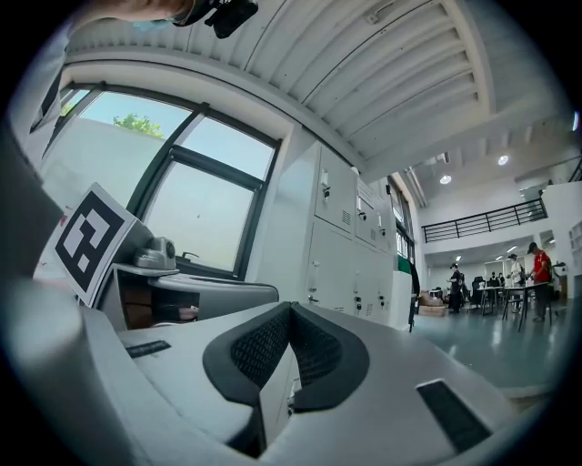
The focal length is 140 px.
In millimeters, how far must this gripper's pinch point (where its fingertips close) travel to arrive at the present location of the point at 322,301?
444

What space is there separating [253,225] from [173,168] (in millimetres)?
811

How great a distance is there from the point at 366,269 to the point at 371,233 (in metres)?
0.24

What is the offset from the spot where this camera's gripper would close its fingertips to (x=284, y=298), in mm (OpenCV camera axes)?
(-18, 184, 356)

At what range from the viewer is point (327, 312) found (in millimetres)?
94

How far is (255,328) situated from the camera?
2.75 inches

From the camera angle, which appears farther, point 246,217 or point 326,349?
point 246,217

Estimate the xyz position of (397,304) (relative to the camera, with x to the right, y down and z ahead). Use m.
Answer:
(0.846, 0.569, 0.854)

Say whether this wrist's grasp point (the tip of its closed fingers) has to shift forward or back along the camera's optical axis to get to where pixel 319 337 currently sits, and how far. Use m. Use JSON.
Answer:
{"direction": "back", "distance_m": 0.036}

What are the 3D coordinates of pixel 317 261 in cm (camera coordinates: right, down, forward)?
(9.9, 10.8, 49.9)

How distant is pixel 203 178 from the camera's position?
3.113 feet

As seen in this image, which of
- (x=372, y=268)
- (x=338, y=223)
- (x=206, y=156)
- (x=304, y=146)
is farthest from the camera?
(x=304, y=146)

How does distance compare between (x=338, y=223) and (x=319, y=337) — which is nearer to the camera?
(x=319, y=337)

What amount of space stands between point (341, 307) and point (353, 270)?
0.18 metres

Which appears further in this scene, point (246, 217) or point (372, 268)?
point (246, 217)

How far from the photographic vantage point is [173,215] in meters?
0.81

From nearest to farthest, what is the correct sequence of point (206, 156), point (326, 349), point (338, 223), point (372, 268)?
point (326, 349), point (338, 223), point (372, 268), point (206, 156)

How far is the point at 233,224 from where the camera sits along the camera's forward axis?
103.6cm

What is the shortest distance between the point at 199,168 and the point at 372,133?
1.96 m

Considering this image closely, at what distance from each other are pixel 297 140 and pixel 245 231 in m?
1.00

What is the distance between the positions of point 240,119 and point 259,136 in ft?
0.94

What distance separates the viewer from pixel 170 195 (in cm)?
80.9

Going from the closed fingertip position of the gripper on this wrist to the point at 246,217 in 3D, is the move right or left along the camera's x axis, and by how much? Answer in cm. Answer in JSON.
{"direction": "left", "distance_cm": 36.1}

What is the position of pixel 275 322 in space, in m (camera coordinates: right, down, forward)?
(-0.012, 0.064, 0.088)

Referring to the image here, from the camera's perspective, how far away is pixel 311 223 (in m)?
0.52

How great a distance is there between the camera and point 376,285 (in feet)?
2.40

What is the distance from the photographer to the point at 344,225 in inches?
24.71
